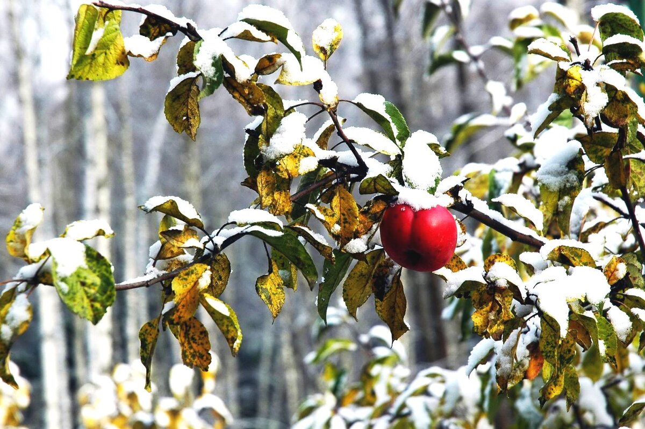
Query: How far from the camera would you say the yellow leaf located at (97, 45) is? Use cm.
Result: 78.6 cm.
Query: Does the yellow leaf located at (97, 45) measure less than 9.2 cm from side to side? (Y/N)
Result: Y.
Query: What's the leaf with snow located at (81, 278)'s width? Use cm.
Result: 4.8 cm.
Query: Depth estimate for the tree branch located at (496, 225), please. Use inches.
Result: 35.6 in.
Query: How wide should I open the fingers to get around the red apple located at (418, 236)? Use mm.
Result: 72 mm.
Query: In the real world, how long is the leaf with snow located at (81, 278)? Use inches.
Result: 2.8 in.
